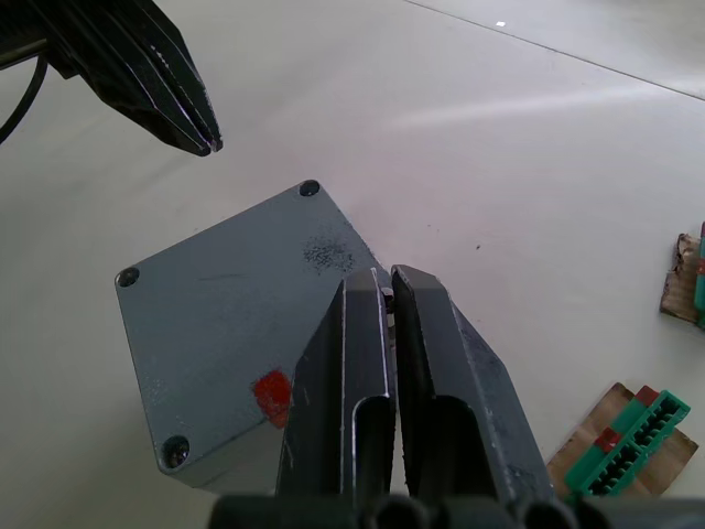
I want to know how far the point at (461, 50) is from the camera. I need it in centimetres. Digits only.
28.6
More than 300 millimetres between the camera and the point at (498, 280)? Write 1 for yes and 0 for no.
0
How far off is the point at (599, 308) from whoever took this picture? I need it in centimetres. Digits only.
16.5
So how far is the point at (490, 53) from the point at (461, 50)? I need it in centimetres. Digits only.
2.0
